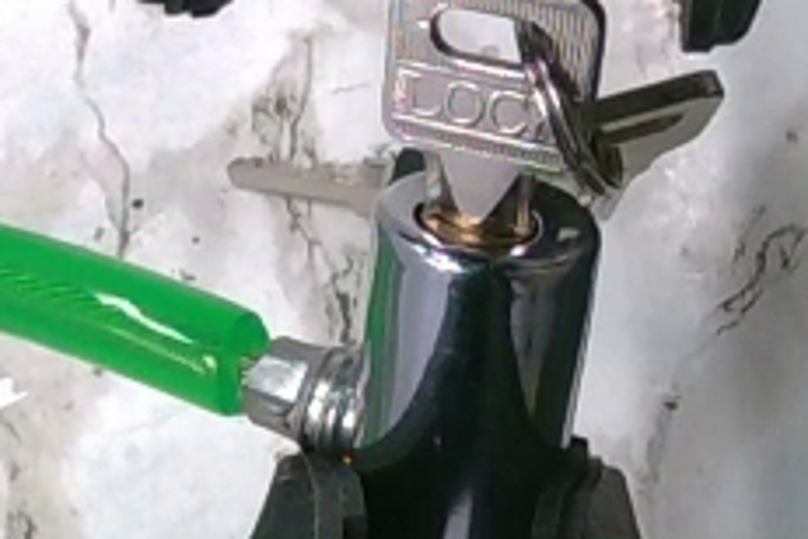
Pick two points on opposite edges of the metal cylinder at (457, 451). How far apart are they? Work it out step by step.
Actual size ≈ 2.0 cm
Edge pixels: (359, 443), (561, 461)
Size in pixels = √((561 - 359)² + (461 - 443)²) = 203 px
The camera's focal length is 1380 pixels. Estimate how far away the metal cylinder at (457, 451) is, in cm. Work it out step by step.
Depth = focal length · actual size / size in pixels = 1380 · 2.0 / 203 = 13.6 cm
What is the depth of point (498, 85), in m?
0.115
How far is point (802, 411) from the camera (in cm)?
22.4
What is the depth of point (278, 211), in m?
0.258
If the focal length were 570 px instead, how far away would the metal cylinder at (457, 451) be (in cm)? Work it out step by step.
Depth = focal length · actual size / size in pixels = 570 · 2.0 / 203 = 5.6 cm
